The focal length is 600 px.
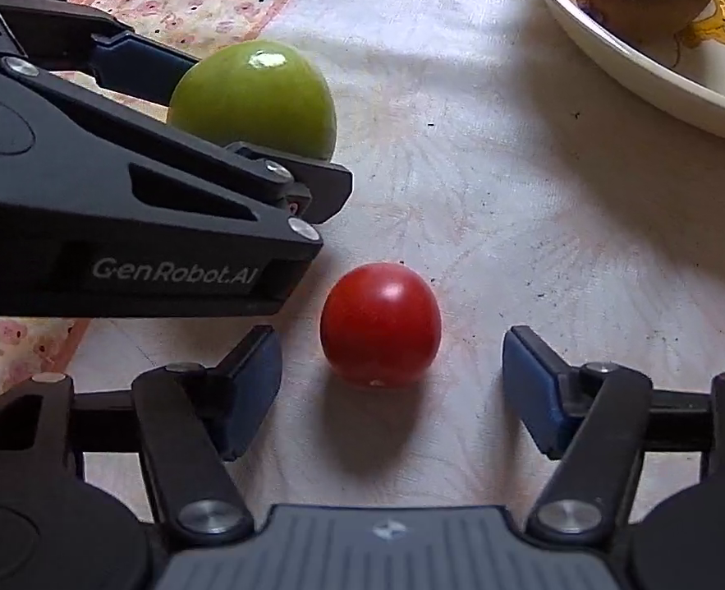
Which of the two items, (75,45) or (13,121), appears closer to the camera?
(13,121)

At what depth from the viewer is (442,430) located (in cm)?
16.1

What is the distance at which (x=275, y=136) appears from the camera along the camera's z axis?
15.9 centimetres

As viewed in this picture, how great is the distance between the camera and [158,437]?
0.078 metres

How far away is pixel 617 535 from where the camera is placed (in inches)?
2.29

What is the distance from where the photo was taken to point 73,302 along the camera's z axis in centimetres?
8.4

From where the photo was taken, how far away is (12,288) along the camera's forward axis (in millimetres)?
73

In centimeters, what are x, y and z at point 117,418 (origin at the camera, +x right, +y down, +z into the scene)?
(-3.8, 2.0, 8.9)

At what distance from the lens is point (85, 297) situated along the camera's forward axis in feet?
0.279

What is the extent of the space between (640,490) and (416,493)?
0.187 ft

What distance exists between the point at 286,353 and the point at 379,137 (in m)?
0.082

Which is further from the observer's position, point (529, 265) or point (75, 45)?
point (529, 265)

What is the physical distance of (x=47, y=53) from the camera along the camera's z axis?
0.142 m

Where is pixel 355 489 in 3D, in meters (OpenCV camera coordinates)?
(-0.002, 0.052, 0.157)

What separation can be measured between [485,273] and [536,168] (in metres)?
0.042

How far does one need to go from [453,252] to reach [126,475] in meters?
0.115

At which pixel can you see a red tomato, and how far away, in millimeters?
[381,324], 138 millimeters

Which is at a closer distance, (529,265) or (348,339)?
(348,339)
